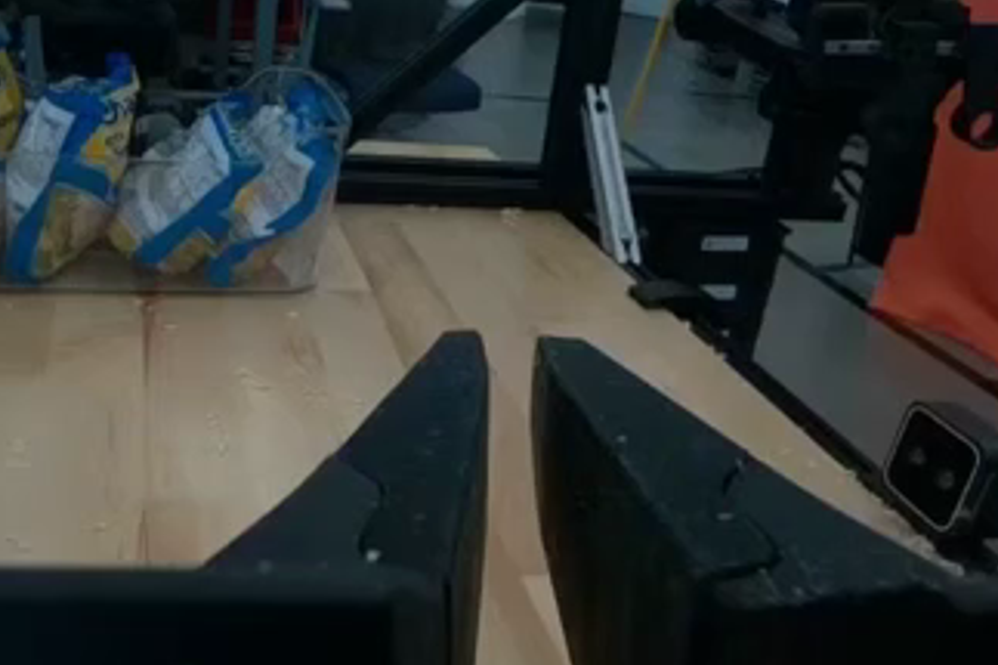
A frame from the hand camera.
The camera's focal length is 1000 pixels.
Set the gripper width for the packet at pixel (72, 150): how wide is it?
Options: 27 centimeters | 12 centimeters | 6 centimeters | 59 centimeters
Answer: 6 centimeters
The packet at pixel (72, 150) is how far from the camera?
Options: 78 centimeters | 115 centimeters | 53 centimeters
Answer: 53 centimeters
